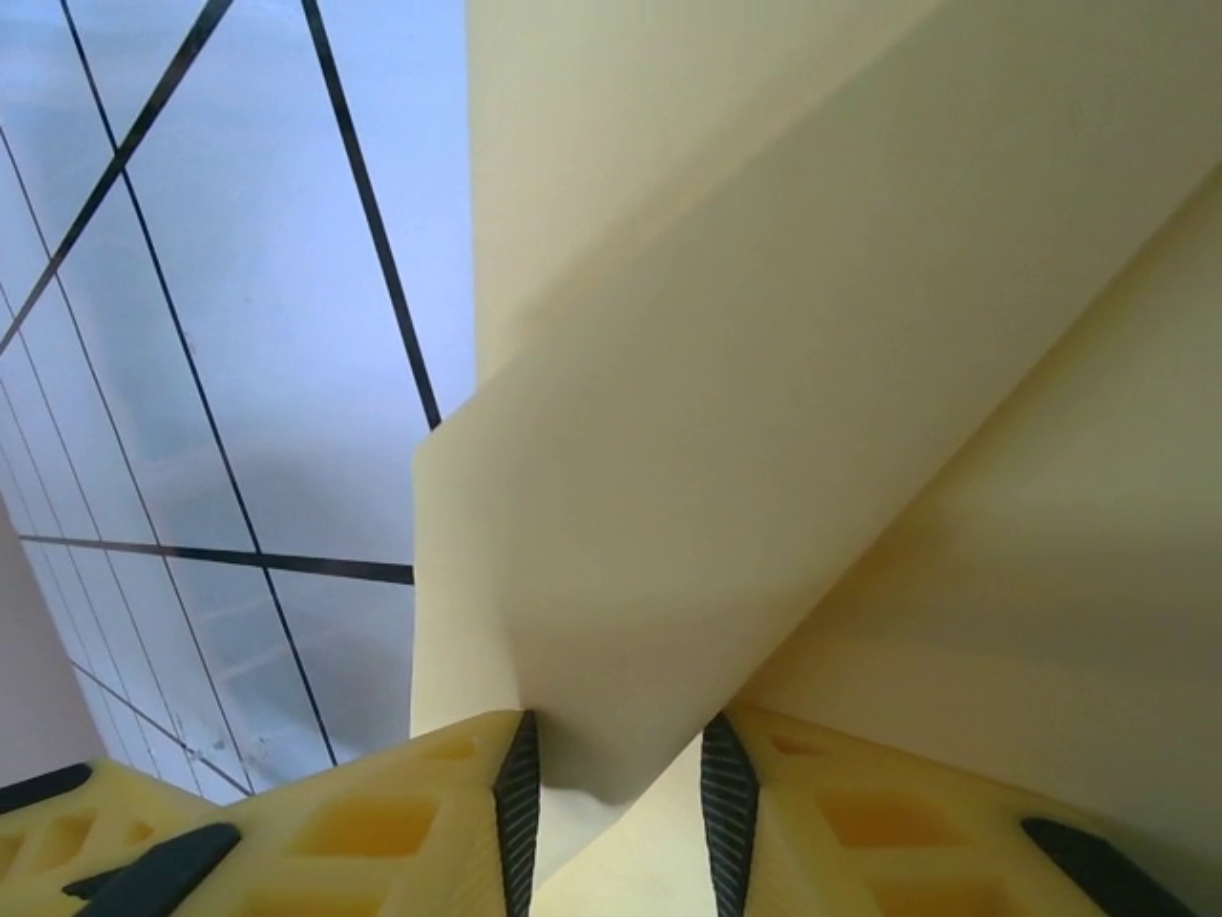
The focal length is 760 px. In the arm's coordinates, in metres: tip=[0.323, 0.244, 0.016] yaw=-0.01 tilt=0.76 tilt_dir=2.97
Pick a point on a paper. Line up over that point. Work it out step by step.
Paper: pixel (802, 383)
Where the gripper would land: (633, 740)
Error right in the picture: about 0.019 m
Error up in the picture: about 0.048 m
Picture right, in the arm's axes = (cos(yaw), sin(yaw)) = (cos(-0.01), sin(-0.01)) = (1.000, -0.010)
Picture up, in the arm's axes = (-sin(yaw), cos(yaw)) = (0.010, 1.000)
Move = error right * picture right + error up * picture up = 0.019 * (1.000, -0.010) + 0.048 * (0.010, 1.000) = (0.019, 0.048) m
New position = tip + move = (0.323, 0.244) + (0.019, 0.048) = (0.342, 0.292) m
Distance to move = sqrt(0.019^2 + 0.048^2) = 0.052 m
Lined up already (within 0.02 m)? 0.052 >= 0.02, so no
